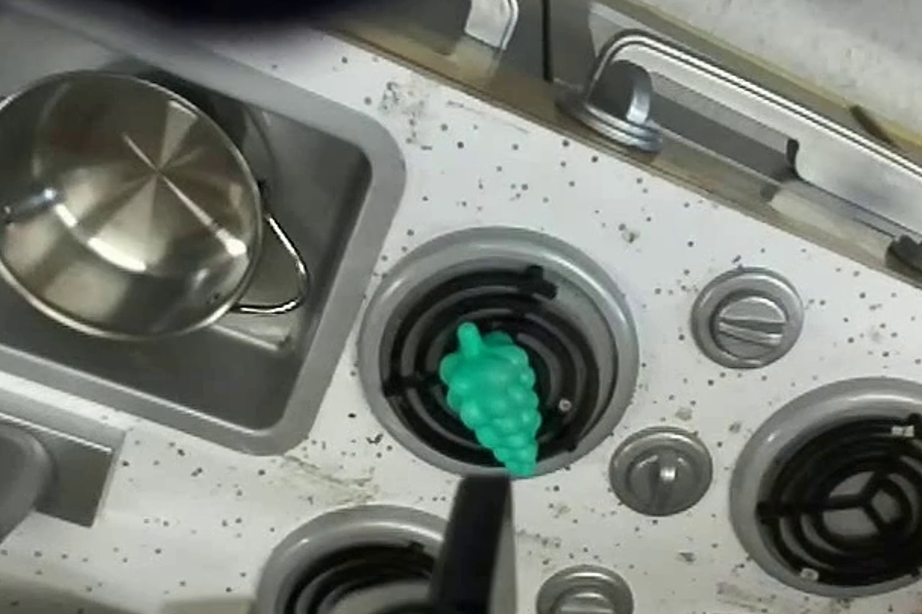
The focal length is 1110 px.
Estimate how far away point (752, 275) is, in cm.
52.3
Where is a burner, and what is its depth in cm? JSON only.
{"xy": [859, 499], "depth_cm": 57.2}
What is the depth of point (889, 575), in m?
0.597
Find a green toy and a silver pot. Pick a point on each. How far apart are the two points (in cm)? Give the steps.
Green toy: pixel (487, 378), depth ≈ 48.9 cm
Silver pot: pixel (111, 193), depth ≈ 55.3 cm
Difference in the image plane ≈ 21.5 cm
Depth difference = 55.3 - 48.9 = 6.4 cm
Total distance = √(difference in the image plane² + depth difference²) = √(21.5² + 6.4²) = 22.4 cm
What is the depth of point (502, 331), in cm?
51.5
